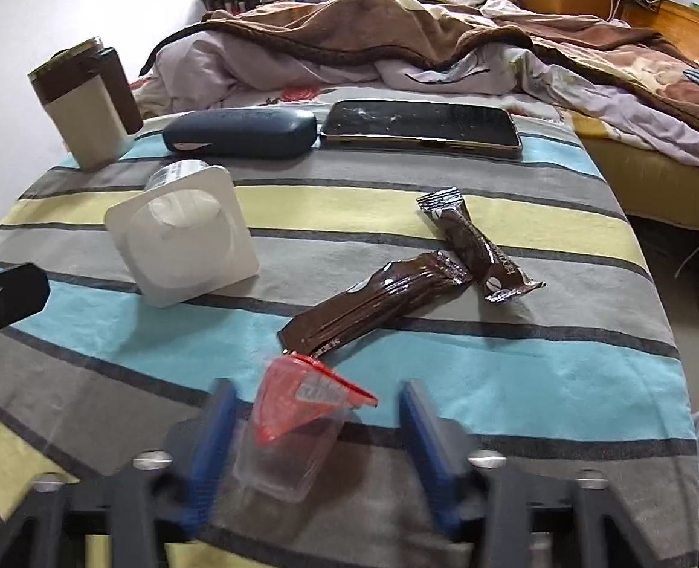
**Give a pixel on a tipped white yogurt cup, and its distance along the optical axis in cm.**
(183,238), 15.7 cm

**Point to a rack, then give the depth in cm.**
Rack not found

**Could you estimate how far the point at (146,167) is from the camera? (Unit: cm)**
28.8

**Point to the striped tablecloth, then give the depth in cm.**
(534,371), 13.2 cm

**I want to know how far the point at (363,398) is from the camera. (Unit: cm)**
11.1

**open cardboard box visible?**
No

